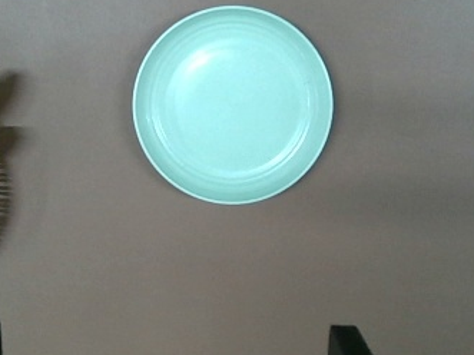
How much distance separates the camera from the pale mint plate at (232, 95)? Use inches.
approx. 22.4in
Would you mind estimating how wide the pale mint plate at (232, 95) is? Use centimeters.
approx. 20.0cm
